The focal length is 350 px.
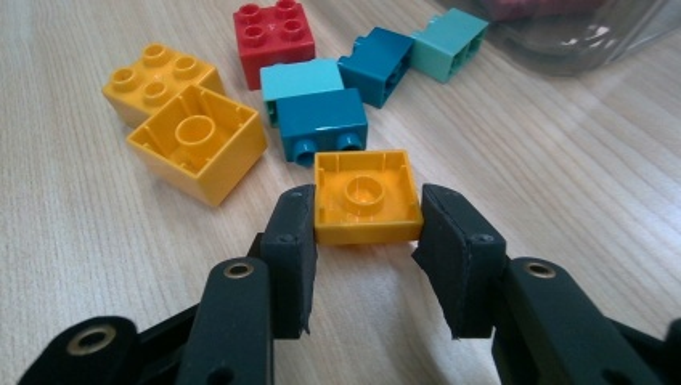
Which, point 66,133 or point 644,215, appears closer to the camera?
point 644,215

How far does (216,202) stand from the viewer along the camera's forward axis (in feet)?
0.396

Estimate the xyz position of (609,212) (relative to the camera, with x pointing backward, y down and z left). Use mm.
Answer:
(-123, 7, -96)

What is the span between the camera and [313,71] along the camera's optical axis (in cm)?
14.0

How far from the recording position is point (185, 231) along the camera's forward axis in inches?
4.74

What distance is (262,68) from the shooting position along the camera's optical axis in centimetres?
14.1

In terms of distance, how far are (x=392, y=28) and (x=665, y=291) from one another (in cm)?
15.5

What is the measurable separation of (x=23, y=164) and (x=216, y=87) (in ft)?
0.266

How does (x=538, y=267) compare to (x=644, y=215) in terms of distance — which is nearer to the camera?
(x=538, y=267)

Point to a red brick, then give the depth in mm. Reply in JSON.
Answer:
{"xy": [275, 29], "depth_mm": 148}

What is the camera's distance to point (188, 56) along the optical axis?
0.446 ft

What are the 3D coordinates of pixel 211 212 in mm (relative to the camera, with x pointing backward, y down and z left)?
(-124, 7, 46)

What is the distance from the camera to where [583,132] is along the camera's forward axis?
142mm

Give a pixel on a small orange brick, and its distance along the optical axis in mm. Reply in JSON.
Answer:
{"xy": [365, 196], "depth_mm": 99}

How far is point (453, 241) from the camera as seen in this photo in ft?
0.238

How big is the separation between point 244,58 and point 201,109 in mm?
29

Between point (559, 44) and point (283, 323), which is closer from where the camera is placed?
point (283, 323)

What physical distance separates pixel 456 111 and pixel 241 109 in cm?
8.9

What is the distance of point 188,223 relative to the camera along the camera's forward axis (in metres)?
0.122
